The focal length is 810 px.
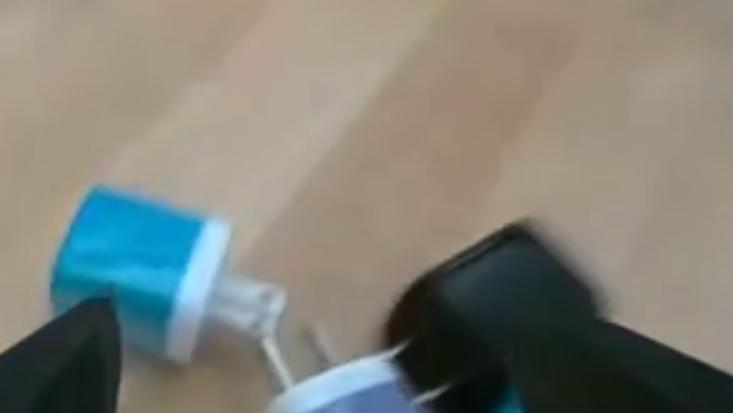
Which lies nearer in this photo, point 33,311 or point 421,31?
point 33,311

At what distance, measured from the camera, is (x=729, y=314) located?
0.25 metres

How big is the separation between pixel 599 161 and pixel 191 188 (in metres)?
0.14

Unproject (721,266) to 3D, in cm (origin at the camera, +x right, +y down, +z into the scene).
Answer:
(10.5, 1.8, 26.3)

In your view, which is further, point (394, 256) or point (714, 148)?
point (714, 148)

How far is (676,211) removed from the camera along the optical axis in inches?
10.74

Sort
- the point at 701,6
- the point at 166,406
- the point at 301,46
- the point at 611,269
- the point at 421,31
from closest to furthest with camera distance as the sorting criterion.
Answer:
the point at 166,406, the point at 611,269, the point at 301,46, the point at 421,31, the point at 701,6

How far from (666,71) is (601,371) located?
0.26m

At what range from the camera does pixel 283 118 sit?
0.25 meters

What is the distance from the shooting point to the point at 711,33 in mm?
347

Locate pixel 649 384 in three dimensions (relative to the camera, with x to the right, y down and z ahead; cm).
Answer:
(2.6, 1.7, 8.2)

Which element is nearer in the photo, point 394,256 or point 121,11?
point 394,256

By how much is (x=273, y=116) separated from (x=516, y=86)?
0.09m

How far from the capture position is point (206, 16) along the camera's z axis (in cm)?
26.5

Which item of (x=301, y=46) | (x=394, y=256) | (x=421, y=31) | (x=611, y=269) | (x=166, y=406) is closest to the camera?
(x=166, y=406)

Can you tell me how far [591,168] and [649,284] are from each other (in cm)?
4.3

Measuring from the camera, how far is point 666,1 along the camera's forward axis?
1.157 feet

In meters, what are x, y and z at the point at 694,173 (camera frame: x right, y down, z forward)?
(0.106, -0.011, 0.287)

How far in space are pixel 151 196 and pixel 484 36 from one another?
14.5 centimetres

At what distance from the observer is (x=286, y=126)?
0.24 meters

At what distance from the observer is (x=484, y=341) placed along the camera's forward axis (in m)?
0.18

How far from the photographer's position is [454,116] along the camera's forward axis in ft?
0.89

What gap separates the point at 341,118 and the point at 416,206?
37 millimetres
